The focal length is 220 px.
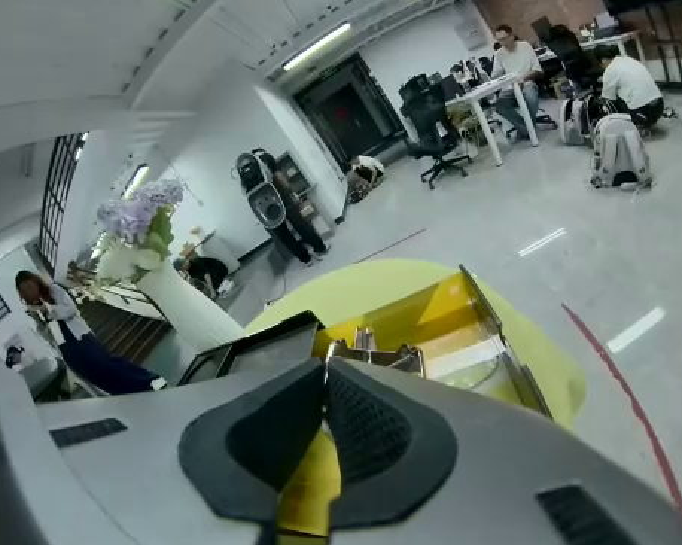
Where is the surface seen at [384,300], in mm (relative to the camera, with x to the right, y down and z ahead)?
(64, 41, 329)

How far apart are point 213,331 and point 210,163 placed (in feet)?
12.11

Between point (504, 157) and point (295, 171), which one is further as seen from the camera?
point (295, 171)

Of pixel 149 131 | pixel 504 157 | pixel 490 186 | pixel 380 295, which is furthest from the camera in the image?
pixel 149 131

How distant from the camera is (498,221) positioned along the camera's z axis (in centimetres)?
139.6

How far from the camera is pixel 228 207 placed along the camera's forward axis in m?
3.35

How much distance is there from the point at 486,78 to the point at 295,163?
3338mm

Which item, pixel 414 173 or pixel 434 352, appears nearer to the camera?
pixel 434 352

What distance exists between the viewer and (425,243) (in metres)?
1.73

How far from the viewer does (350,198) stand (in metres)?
4.04

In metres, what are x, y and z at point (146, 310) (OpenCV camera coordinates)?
(-3.874, 0.857, 3.621)

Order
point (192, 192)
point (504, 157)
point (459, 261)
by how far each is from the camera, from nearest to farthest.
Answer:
point (459, 261)
point (504, 157)
point (192, 192)

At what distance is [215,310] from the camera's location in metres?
0.38

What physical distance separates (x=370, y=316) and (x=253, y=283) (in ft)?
8.64

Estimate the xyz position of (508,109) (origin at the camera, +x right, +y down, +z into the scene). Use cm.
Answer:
(186.0, -170.4, 176.4)

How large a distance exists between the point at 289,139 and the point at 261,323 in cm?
305.7

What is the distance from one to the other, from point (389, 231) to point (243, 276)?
6.714ft

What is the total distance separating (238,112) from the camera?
2.58 m

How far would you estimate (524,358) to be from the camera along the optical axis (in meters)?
0.16

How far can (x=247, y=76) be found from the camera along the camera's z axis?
93.87 inches

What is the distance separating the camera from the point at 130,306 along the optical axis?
3740 mm

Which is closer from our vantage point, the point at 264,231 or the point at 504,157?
the point at 504,157

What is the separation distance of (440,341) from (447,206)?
6.773 feet
